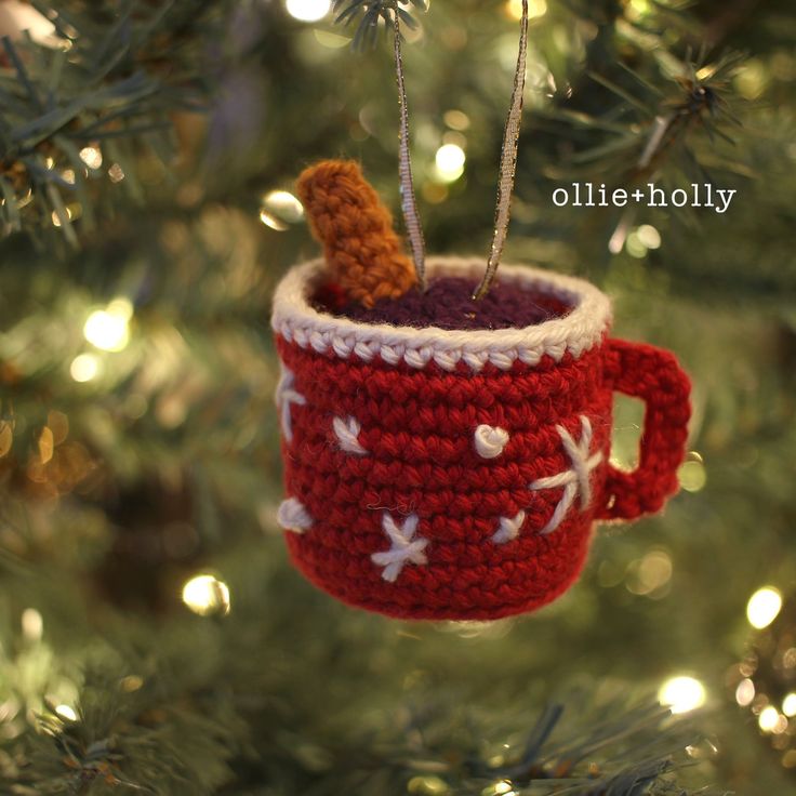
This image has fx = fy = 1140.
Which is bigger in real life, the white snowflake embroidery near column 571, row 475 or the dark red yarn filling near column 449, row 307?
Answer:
Taking the white snowflake embroidery near column 571, row 475 and the dark red yarn filling near column 449, row 307 at their real sizes, the bigger is the dark red yarn filling.
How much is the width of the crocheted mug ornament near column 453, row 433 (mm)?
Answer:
The width across the crocheted mug ornament near column 453, row 433 works out to 73 mm.
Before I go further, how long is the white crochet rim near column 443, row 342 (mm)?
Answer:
Taking its longest dimension, the white crochet rim near column 443, row 342 measures about 59 mm.
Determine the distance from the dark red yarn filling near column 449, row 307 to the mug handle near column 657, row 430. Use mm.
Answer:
The vector from the dark red yarn filling near column 449, row 307 to the mug handle near column 657, row 430 has a length of 52 mm.
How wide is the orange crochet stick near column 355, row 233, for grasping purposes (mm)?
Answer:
Measured across, the orange crochet stick near column 355, row 233 comes to 14 mm.
